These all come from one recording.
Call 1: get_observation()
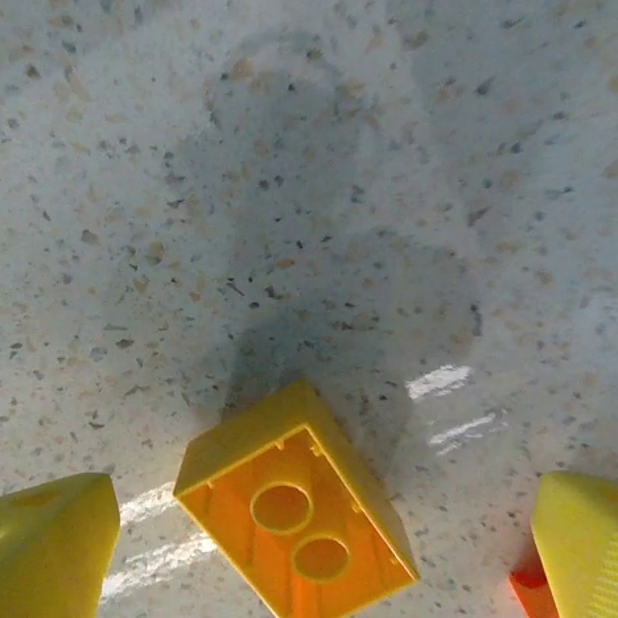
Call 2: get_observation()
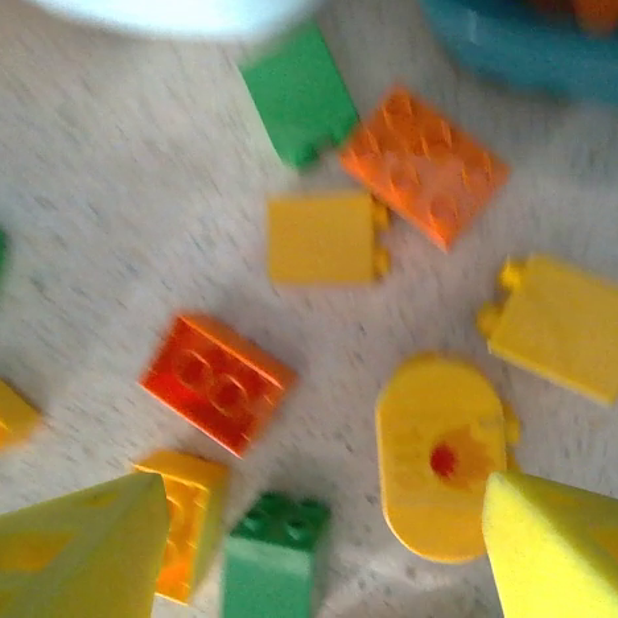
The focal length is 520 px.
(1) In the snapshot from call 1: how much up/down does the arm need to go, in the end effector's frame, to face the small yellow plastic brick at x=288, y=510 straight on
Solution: Down by 0.5 inches
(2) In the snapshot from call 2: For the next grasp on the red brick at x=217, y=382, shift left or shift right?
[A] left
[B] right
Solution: [A] left
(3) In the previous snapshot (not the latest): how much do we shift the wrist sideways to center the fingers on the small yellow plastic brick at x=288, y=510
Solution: Left by 0.3 inches
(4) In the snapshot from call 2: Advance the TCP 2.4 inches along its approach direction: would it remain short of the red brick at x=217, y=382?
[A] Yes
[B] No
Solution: [A] Yes
